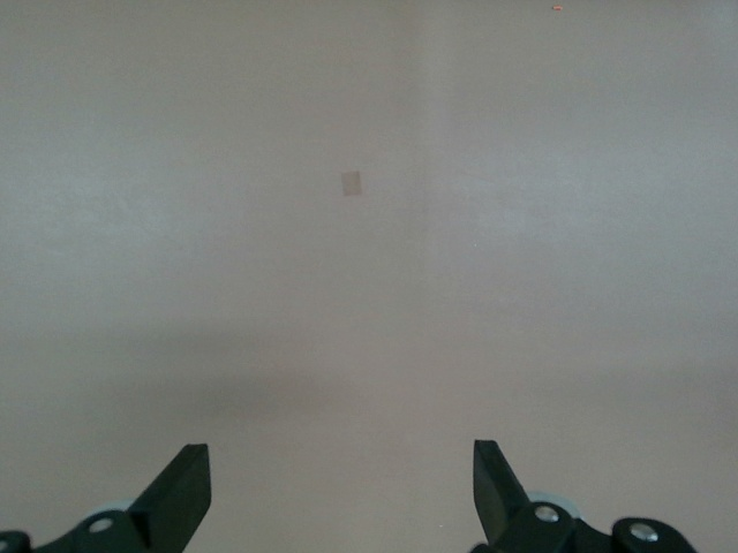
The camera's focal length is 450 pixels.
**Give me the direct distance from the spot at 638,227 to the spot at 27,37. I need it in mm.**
Around 788 millimeters.

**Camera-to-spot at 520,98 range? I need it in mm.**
Roughly 548 millimeters.

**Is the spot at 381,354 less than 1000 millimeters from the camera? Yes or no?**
Yes

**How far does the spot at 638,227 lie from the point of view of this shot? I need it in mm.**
Looks like 566 millimeters.

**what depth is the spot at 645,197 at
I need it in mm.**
Maybe 562 millimeters.

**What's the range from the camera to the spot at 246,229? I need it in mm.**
Its depth is about 564 millimeters.

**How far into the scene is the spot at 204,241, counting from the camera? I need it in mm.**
The depth is 564 millimeters.

